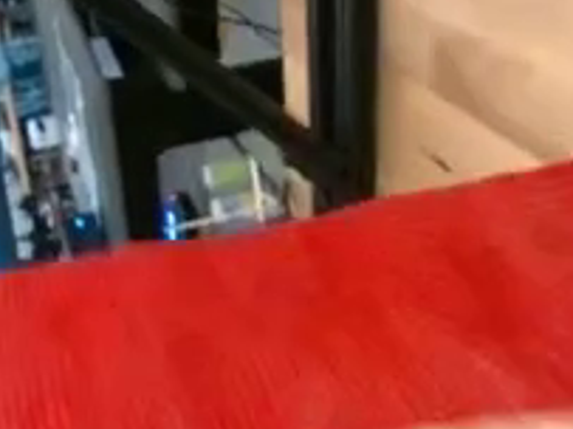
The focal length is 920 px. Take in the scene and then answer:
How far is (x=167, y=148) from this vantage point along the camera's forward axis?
41.87 inches

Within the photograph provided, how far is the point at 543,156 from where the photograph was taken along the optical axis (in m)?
0.487

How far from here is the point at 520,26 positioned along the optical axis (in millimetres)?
484

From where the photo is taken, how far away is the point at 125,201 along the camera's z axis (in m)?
1.065

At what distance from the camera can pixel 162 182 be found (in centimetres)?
108.9

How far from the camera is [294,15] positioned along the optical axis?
0.759 m

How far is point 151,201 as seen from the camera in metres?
1.083

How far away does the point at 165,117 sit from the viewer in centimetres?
104.3

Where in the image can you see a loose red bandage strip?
(103,362)
